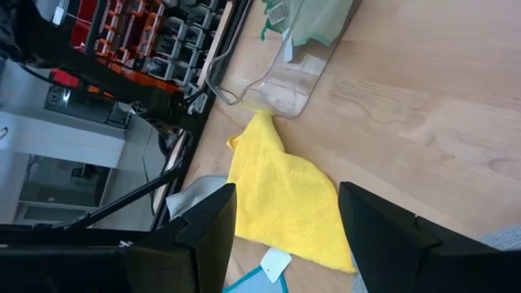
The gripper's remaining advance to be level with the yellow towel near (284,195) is twenty-two centimetres.
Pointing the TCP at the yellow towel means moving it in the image down.
